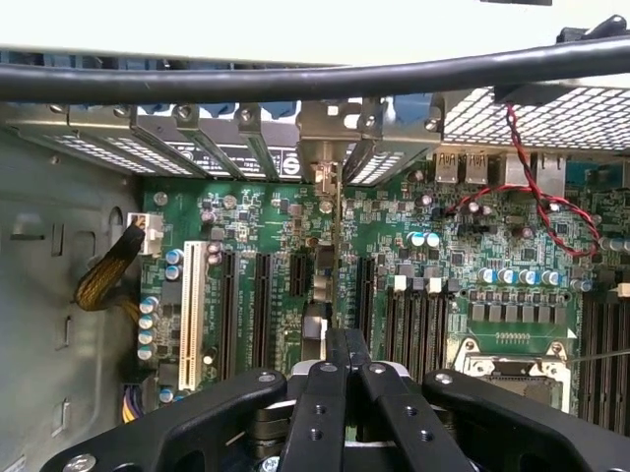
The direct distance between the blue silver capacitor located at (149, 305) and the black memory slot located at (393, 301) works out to 6 inches.
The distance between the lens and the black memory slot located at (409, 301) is 10 inches.
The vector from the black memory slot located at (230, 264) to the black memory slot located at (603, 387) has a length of 10 inches.
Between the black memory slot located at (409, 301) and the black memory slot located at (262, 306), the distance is 4 inches.
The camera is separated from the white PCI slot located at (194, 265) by 9 inches.
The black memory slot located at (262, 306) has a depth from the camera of 9 inches.
